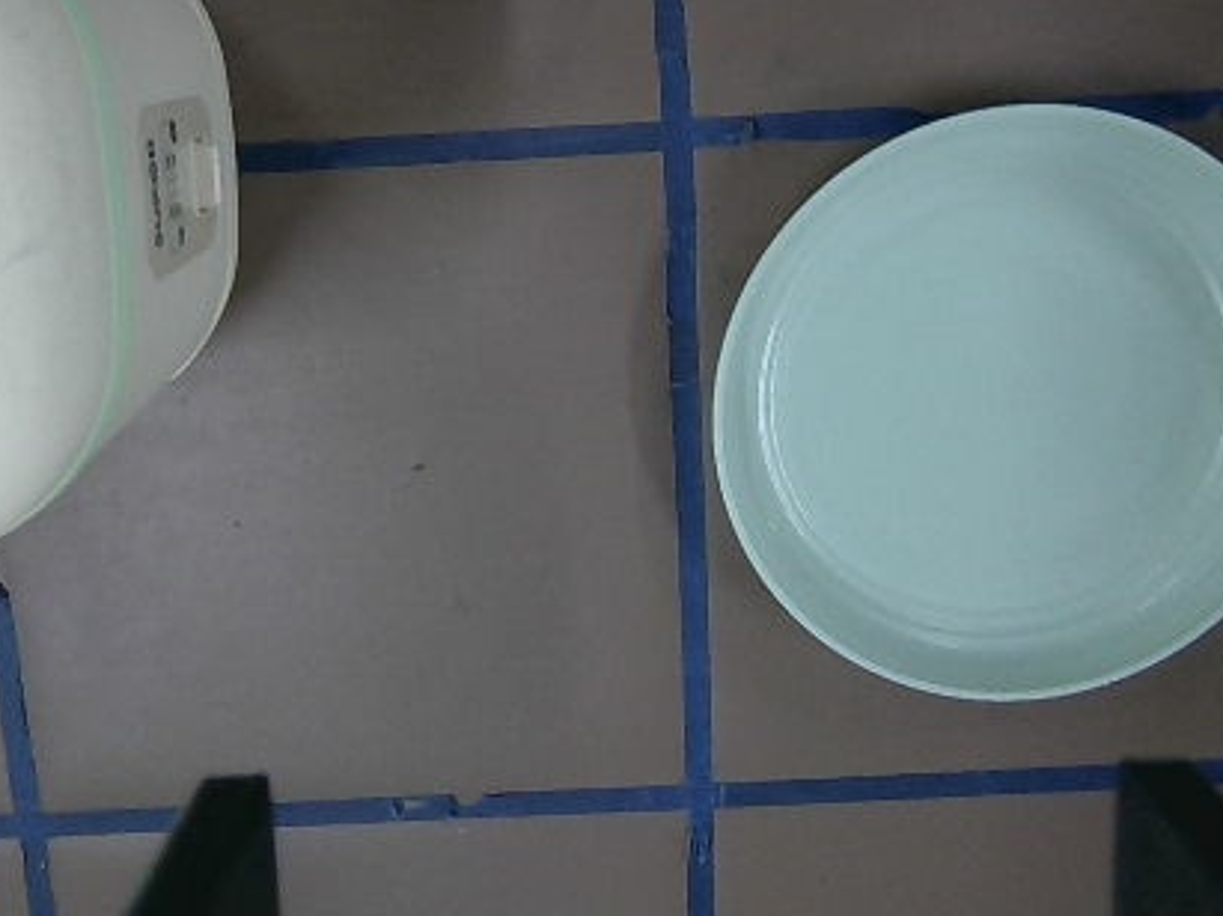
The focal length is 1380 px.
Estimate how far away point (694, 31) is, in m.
0.448
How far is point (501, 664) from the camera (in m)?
0.493
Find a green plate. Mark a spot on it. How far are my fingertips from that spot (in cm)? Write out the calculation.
Where the fingertips would meet: at (688, 805), depth ≈ 16.0 cm
Green plate: at (1025, 373), depth ≈ 46.2 cm
Forward = object depth - fingertip depth = 46.2 - 16.0 = 30.2 cm
Right of the fingertips ≈ 13.4 cm
Down from the fingertips ≈ -3.1 cm
Straight-line distance = √(forward² + right² + down²) = √(30.2² + 13.4² + (-3.1)²) = 33.2 cm
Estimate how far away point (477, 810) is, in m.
0.504
